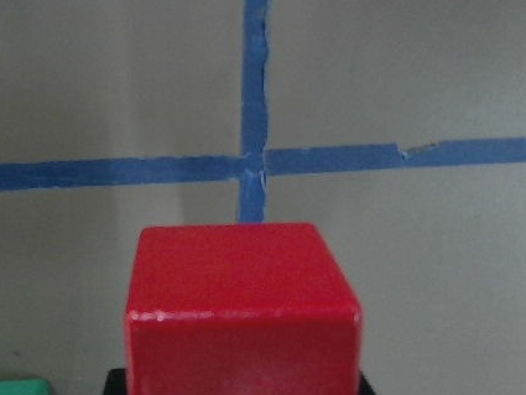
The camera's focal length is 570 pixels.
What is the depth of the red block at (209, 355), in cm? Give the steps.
True size ≈ 4.7 cm
Opposite edges: (128, 355), (358, 355)
Apparent size = 358 - 128 = 230 px
Depth = focal length × true size / apparent size = 570 × 4.7 / 230 = 11.6 cm
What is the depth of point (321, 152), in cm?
20.9
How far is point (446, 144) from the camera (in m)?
0.214
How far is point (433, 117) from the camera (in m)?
0.211
